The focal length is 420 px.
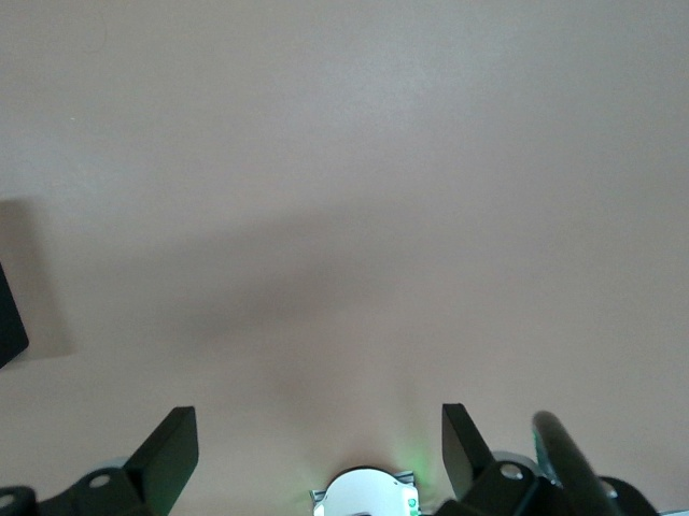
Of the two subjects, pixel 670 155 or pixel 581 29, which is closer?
pixel 581 29

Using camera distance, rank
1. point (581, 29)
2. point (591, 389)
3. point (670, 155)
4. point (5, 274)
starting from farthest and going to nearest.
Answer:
point (591, 389) → point (5, 274) → point (670, 155) → point (581, 29)

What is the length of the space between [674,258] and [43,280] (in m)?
0.953

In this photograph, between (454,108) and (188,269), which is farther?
(188,269)

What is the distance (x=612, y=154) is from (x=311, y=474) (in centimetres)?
69.4

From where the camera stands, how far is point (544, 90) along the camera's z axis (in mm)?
557

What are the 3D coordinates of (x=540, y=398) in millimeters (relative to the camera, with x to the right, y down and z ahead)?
(319, 229, 681)

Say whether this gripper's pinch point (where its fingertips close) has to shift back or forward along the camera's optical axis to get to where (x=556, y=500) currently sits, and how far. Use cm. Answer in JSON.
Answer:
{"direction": "back", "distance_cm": 6.3}

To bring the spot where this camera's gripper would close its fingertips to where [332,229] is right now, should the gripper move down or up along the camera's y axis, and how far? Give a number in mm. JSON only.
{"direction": "up", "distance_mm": 104}

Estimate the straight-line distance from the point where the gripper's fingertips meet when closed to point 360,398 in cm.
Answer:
54.5

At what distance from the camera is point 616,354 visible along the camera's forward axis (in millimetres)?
660

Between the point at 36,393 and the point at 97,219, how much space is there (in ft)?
1.069

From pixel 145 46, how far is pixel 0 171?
0.277 meters

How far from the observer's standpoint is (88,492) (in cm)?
10.0

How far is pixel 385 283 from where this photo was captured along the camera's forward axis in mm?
629

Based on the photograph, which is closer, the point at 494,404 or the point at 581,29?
the point at 581,29

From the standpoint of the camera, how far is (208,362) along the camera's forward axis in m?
0.664

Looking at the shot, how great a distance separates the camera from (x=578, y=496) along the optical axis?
0.097m

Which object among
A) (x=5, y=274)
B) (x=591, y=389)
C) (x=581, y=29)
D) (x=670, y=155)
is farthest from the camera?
(x=591, y=389)

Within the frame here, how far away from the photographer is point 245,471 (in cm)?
72.0

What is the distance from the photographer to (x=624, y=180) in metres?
0.588

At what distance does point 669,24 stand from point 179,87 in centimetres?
64.6

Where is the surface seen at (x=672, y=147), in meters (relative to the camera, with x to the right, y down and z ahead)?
(0.454, -0.156, 0.576)

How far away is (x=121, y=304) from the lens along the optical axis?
2.092 feet

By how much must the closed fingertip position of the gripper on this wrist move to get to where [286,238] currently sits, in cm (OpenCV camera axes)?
(-7.7, -9.1, 44.6)

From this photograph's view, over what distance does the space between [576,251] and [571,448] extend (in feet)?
1.779

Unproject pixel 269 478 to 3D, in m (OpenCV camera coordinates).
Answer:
(-0.136, 0.384, 0.724)
